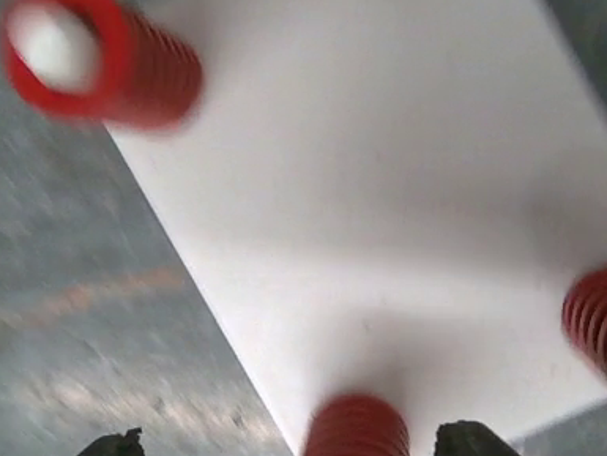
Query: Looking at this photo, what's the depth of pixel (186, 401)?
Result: ~20.3 cm
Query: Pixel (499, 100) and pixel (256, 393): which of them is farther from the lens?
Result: Pixel (256, 393)
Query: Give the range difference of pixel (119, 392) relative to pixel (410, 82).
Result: ~3.6 cm
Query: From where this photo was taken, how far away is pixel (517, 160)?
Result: ~16.9 cm
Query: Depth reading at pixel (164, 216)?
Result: ~18.3 cm
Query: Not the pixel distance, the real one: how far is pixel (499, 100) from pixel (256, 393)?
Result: ~11.6 cm
